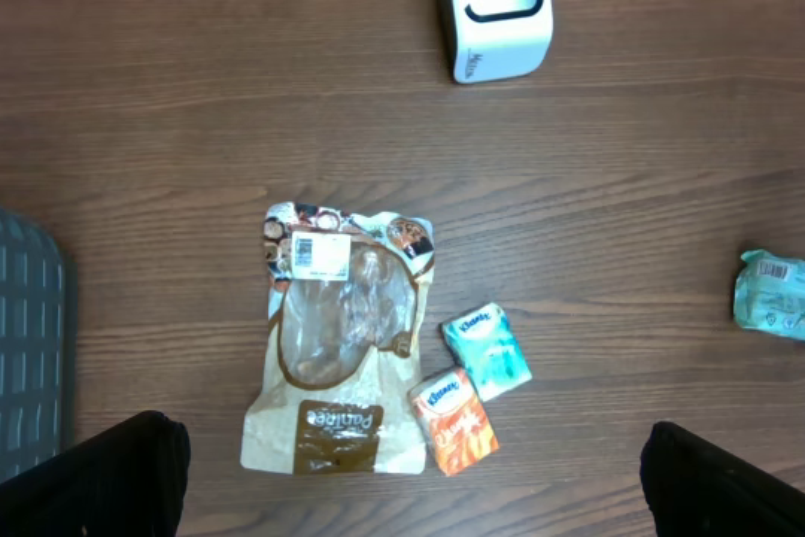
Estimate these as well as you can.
[request] What is the 3D position of the white barcode sticker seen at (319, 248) relative to the camera, given as x, y, z in inches with axes x right, y down, z forward?
[reply] (-3.1, -0.7, 16.2)
[request] Measured from the camera, what are the coordinates of the teal tissue pack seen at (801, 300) along x right, y down, z forward? Please use inches.
[reply] (14.2, 1.1, 17.6)
